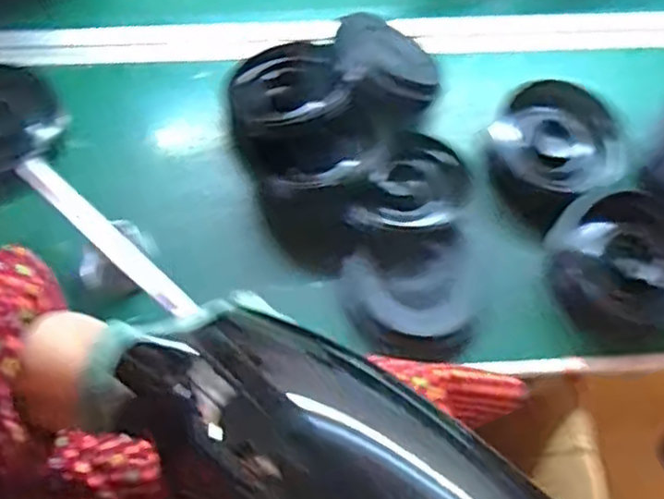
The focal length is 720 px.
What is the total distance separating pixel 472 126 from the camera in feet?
2.395

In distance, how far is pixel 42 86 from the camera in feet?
2.236

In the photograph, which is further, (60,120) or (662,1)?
(662,1)

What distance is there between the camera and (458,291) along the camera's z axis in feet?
2.082

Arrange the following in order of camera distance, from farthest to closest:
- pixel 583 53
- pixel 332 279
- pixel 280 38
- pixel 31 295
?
pixel 583 53
pixel 280 38
pixel 332 279
pixel 31 295

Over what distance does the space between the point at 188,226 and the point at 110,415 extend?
306mm

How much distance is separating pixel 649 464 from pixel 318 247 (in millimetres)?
656

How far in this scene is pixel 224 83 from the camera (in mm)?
709

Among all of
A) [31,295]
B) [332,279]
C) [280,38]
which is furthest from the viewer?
[280,38]

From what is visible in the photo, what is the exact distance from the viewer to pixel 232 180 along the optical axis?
0.672 metres

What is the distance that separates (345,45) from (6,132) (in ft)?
1.091

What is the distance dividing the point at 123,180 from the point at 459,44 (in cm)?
38.7

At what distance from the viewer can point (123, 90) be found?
70.8cm

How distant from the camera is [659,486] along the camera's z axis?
1038 mm

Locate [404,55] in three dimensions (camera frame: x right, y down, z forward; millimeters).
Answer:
(69, -185, 685)

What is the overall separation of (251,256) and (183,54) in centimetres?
23.1

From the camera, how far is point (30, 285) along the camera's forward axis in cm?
37.1

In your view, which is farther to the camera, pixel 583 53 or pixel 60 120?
pixel 583 53

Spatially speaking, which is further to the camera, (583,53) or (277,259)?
(583,53)

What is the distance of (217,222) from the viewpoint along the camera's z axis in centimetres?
66.7

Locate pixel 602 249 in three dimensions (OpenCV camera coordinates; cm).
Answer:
(24.4, -0.2, 67.9)

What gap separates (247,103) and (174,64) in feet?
0.312

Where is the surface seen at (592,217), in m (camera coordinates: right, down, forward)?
(0.236, -0.030, 0.676)
